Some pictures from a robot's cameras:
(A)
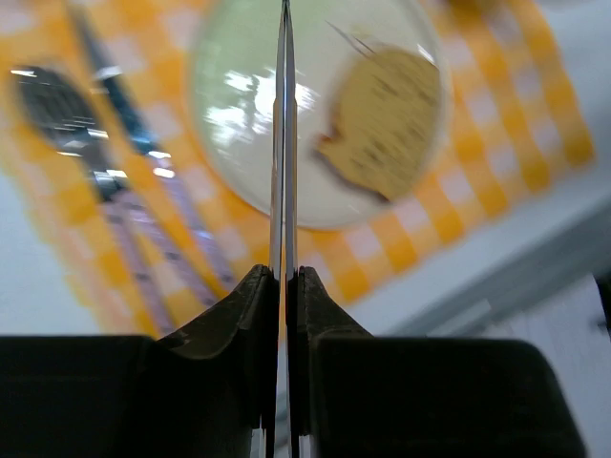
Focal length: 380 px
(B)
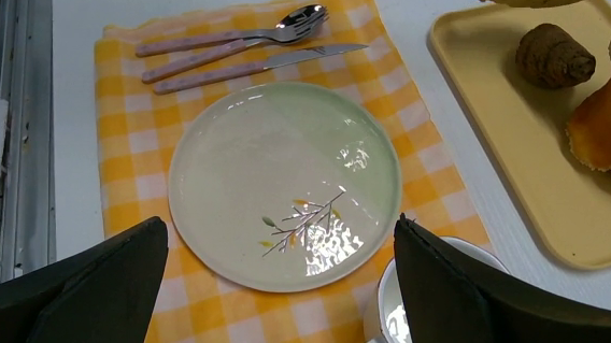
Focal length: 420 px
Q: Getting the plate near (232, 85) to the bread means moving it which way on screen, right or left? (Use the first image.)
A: right
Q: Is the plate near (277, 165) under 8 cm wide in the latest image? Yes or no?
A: No
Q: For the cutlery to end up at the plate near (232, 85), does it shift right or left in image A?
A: right
